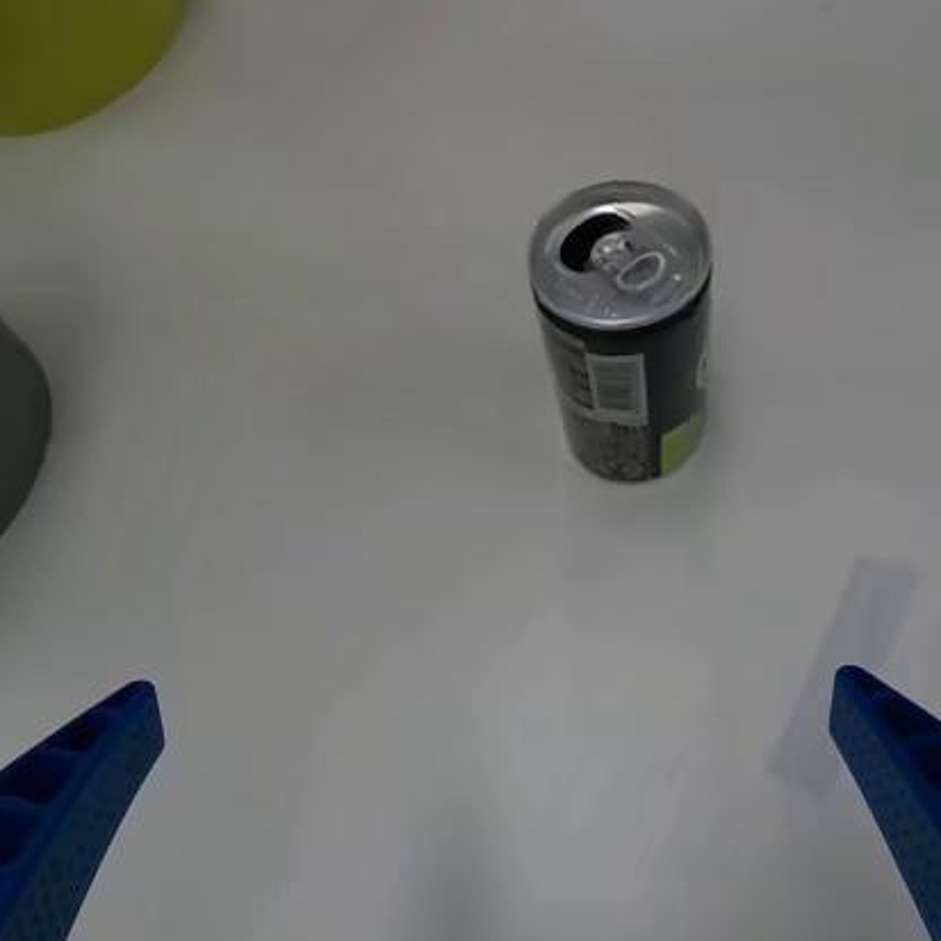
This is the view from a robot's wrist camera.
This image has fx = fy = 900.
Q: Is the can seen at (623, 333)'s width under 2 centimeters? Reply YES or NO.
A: NO
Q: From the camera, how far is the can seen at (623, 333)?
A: Around 24.3 centimeters.
